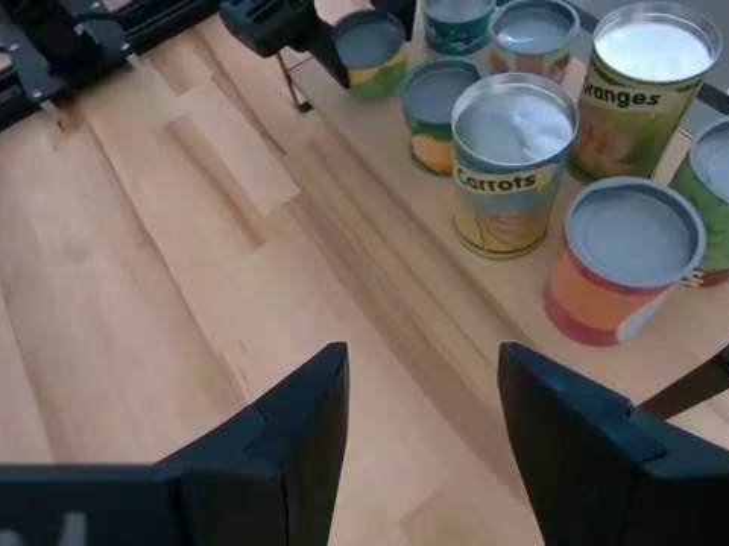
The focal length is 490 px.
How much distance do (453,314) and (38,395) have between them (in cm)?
33.7

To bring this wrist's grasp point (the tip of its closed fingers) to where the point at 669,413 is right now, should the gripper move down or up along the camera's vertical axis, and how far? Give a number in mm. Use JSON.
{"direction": "down", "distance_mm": 42}

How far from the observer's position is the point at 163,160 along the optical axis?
508 mm

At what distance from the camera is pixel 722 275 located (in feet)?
0.960

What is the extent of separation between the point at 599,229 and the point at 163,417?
1.077ft

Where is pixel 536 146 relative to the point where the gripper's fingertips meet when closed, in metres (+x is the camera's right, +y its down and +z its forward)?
(0.077, -0.087, 0.153)

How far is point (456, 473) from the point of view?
0.325 metres

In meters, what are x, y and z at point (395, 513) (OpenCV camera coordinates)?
(0.020, 0.156, 0.321)

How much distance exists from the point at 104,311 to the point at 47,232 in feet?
0.399

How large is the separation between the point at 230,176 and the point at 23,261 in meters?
0.208

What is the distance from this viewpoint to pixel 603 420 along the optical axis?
0.068m

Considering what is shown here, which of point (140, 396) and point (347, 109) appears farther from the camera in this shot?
point (347, 109)

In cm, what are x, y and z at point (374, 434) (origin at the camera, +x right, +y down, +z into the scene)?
(0.7, 11.3, 34.6)

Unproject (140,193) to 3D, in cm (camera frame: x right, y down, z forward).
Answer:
(-21.7, -7.7, 49.1)

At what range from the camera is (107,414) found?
38.7cm

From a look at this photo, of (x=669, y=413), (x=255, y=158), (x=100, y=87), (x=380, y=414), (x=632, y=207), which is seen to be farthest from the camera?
(x=100, y=87)

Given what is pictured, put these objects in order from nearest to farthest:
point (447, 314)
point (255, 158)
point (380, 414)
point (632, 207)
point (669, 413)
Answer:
point (669, 413) → point (632, 207) → point (380, 414) → point (447, 314) → point (255, 158)

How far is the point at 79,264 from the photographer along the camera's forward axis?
1.518 feet

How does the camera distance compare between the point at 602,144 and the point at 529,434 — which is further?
the point at 602,144

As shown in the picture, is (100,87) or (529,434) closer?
(529,434)

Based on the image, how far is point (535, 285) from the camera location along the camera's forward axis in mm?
329

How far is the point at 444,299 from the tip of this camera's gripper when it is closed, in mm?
280

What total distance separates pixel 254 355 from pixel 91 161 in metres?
0.300

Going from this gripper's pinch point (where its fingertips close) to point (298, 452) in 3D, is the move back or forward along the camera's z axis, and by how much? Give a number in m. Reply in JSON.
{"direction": "back", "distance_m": 0.044}

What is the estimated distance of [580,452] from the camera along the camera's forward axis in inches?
2.79

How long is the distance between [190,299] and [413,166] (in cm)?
21.6

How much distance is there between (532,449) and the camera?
88mm
